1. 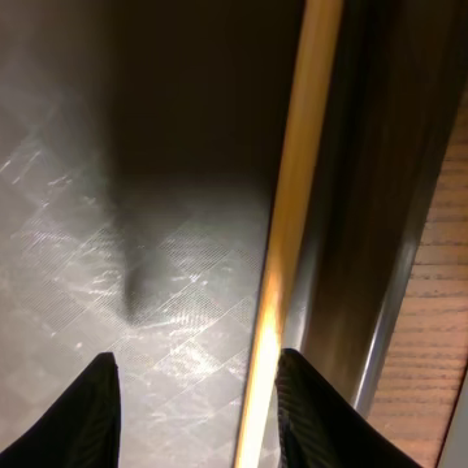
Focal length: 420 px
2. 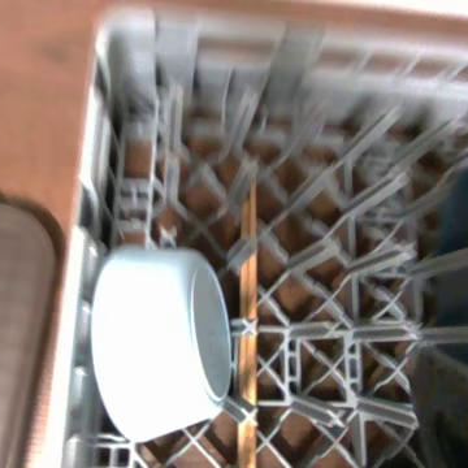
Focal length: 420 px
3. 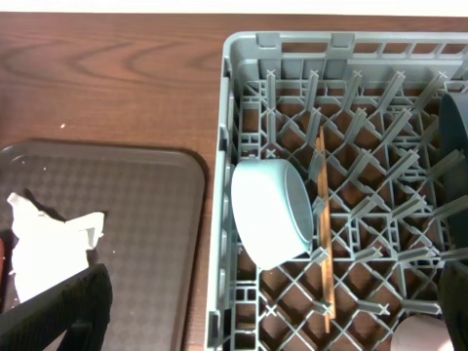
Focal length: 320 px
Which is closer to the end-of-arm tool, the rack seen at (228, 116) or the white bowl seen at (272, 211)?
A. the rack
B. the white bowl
B
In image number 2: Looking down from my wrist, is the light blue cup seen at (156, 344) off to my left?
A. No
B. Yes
B
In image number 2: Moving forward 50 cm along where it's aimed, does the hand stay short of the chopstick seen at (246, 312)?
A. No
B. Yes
A
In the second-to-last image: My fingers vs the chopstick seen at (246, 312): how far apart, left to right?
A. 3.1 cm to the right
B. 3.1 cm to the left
A
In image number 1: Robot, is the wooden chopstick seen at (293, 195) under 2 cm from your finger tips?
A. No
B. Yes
A
